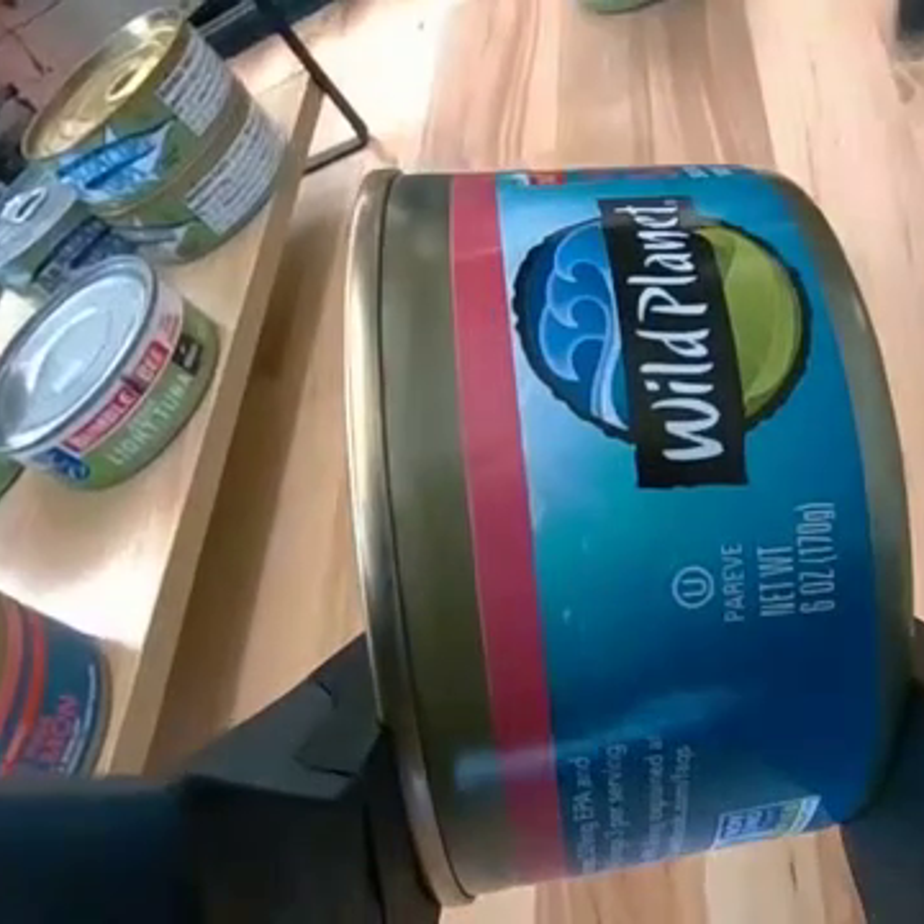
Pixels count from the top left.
The real width of the blue-labelled can is roughly 0.04 m.
The length of the blue-labelled can is about 0.07 m.
